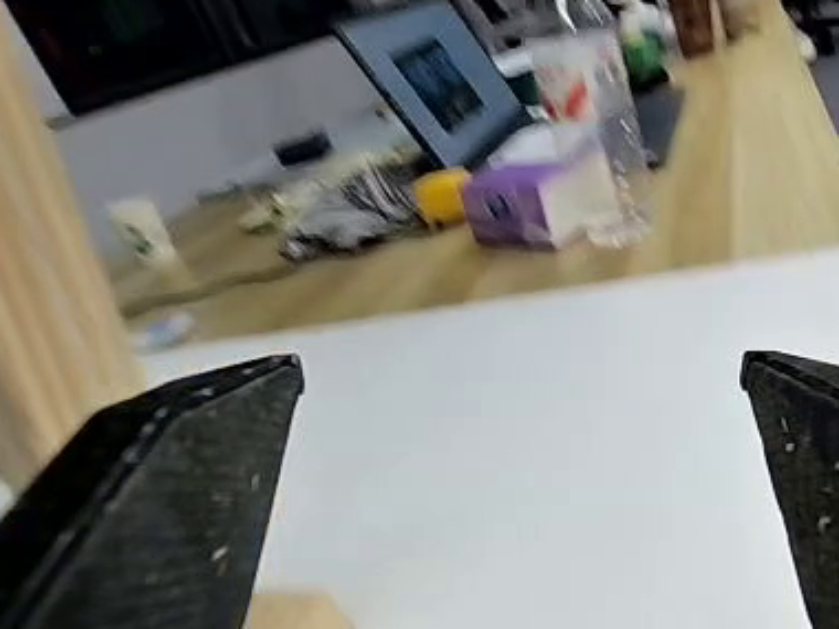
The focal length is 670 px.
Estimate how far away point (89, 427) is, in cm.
6.9
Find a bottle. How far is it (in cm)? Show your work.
Location: (575, 47)
Opposite edges: (542, 98), (626, 79)
Size in pixels = √((626 − 542)² + (98 − 79)²) = 86 px
True size ≈ 6.9 cm
Depth = focal length × true size ÷ size in pixels = 670 × 6.9 ÷ 86 = 53.8 cm
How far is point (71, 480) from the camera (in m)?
0.062
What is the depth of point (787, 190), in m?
0.548
